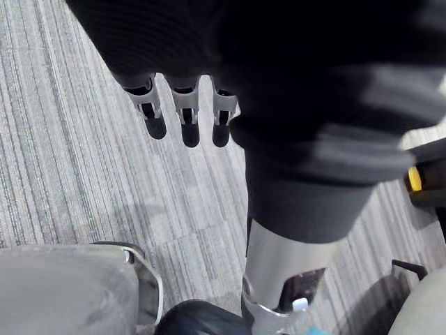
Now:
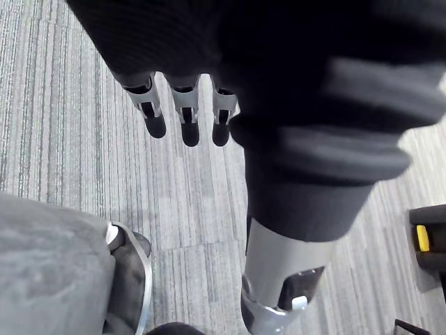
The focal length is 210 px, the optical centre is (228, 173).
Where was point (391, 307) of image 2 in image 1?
[387, 249]
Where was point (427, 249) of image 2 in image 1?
[419, 188]
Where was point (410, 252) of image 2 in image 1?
[403, 193]
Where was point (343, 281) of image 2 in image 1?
hidden
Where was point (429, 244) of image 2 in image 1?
[421, 183]
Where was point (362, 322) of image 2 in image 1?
[358, 267]
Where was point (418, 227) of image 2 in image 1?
[410, 169]
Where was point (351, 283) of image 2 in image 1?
hidden
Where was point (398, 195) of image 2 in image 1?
hidden
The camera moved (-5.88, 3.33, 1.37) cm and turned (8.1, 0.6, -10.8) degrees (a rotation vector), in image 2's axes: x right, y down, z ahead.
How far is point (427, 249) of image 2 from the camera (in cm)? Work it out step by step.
Same point in image 1: (419, 188)
Lens distortion: small
Without the rotation = (419, 188) rotated by (-8.1, -0.6, 10.8) degrees = (412, 254)
Shift in x = 412 - 427 = -15 px
Pixels from centre = 412 - 228 = 184 px
Depth = (focal length * move right - pixels from centre * move ahead) / shift = (210 * (-5.88) - 184 * 1.37) / (-15) = (-1234.8 - 252.08) / (-15) = -1486.88 / (-15) = 99.1 cm
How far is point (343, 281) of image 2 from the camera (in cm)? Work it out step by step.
Same point in image 1: hidden, so can't triangulate
Depth ≈ 67.7 cm
